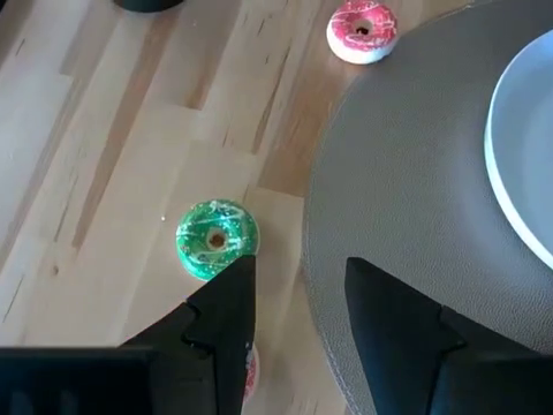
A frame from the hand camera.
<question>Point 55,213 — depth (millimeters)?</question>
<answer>around 241 millimeters</answer>
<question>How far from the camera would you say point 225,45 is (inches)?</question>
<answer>around 10.9 inches</answer>
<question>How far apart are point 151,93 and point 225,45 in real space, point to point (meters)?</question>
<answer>around 0.065 meters</answer>
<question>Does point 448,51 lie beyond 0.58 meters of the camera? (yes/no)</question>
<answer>no</answer>
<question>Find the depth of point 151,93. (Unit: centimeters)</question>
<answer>around 26.6 centimeters</answer>
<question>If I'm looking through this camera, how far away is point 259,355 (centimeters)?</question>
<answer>around 21.2 centimeters</answer>
